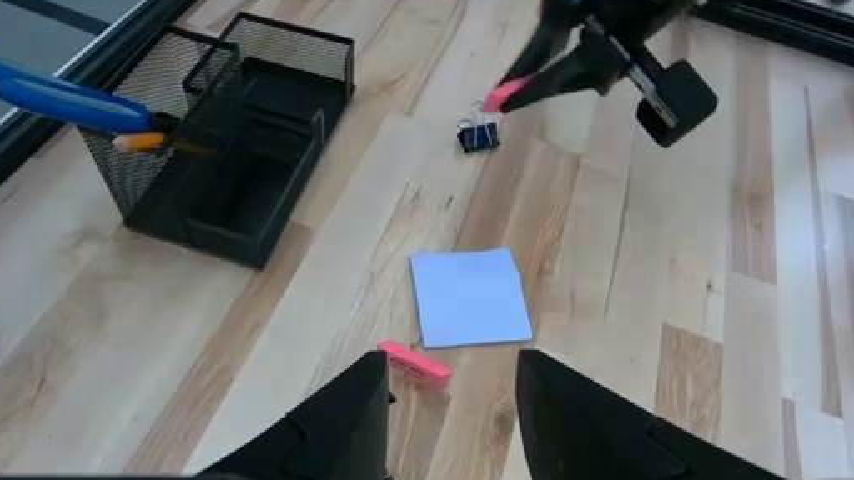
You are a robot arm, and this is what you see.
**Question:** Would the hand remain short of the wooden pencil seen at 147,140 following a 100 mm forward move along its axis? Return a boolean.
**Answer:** true

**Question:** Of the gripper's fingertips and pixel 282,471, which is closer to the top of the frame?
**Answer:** The gripper's fingertips are closer to the top edge than pixel 282,471.

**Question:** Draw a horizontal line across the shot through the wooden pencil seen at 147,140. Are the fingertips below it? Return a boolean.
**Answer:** True.

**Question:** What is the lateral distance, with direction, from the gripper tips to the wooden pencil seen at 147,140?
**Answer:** About 150 mm left, I think.

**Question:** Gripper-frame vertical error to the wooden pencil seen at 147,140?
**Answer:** Just 29 mm up.

